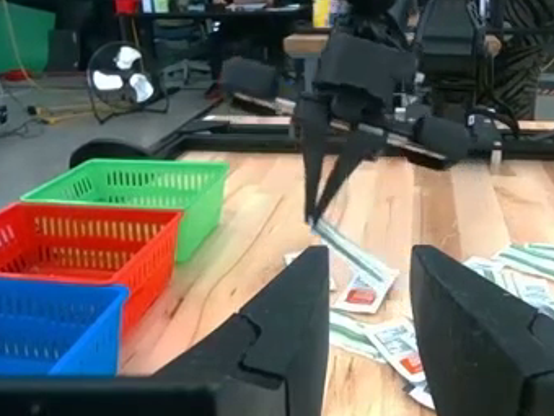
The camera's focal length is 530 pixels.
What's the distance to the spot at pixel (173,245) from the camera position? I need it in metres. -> 0.421 m.
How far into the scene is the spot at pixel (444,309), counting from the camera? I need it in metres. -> 0.083 m.
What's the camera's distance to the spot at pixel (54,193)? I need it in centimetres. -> 49.5 cm.
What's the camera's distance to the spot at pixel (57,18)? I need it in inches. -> 181.5 in.
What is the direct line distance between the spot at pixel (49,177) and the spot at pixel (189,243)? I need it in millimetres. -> 3032 mm.
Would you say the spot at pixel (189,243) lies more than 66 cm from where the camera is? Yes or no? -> No.
